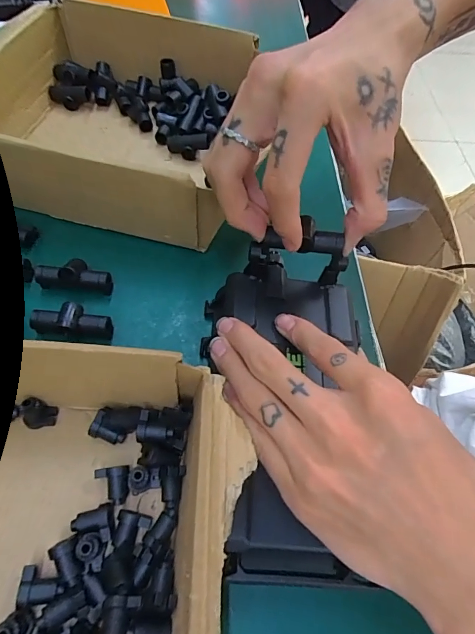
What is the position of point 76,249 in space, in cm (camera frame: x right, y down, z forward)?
(-12.7, -5.3, 29.3)

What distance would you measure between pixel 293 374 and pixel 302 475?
4.5 centimetres

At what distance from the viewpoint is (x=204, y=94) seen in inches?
14.78

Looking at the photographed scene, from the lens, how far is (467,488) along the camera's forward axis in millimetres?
153

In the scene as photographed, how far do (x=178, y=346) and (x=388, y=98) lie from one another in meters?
0.19

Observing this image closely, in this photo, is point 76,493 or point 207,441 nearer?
point 207,441

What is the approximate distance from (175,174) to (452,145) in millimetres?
1748

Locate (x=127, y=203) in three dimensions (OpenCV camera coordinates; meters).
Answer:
(-0.079, -0.082, 0.269)

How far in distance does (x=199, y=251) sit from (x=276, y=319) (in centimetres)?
10.2

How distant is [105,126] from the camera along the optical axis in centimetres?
37.1

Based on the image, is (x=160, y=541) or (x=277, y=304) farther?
(x=277, y=304)

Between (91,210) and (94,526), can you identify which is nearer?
(94,526)

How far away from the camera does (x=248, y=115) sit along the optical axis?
0.18 metres

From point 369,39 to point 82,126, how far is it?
0.29 metres

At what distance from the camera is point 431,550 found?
0.15 meters

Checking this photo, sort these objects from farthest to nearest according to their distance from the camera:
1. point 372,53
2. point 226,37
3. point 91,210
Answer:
1. point 226,37
2. point 91,210
3. point 372,53

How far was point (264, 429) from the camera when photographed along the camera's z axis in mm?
178

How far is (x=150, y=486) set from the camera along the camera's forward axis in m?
0.21

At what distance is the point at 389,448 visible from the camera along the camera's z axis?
0.504ft

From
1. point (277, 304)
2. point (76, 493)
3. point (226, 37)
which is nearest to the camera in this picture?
point (76, 493)

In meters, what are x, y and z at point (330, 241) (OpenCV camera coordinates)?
(0.056, -0.046, 0.225)

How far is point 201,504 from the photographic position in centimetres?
16.2

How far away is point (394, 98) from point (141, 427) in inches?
8.54
